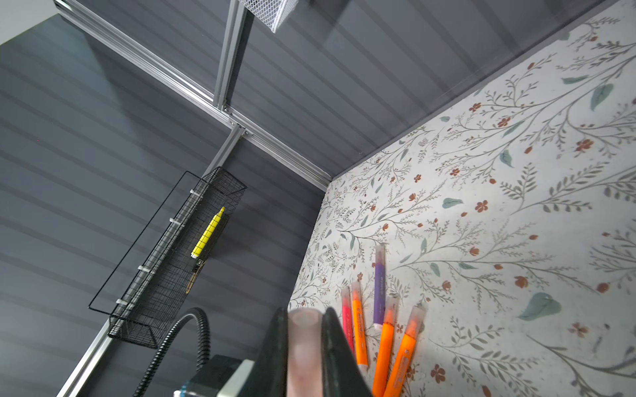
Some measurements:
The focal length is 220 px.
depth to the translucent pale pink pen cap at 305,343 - 71mm
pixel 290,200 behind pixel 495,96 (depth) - 436mm
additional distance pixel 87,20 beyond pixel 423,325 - 334mm
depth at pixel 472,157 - 345mm
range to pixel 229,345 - 595mm
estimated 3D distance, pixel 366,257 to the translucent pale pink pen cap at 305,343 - 401mm
